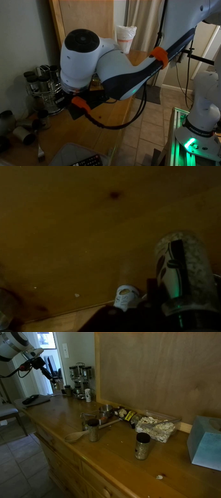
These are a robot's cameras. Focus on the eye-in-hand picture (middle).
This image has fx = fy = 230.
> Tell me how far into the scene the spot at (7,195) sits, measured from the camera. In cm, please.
31.9 centimetres
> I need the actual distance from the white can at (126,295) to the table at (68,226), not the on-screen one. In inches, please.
5.9 inches
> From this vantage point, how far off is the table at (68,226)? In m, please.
0.335 metres
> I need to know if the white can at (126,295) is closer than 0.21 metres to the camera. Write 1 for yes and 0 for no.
0
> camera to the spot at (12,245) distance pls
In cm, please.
38.6 centimetres
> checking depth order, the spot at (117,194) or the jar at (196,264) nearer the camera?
the jar at (196,264)
